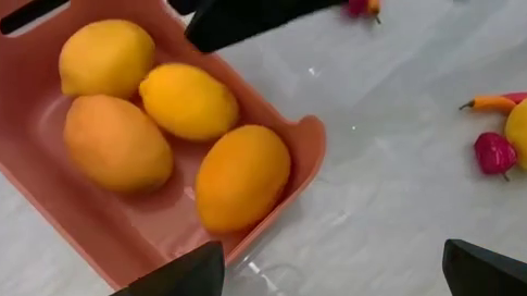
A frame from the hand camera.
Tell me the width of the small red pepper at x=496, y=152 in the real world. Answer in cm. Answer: 3.4 cm
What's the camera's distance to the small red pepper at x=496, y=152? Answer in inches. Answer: 11.5 in
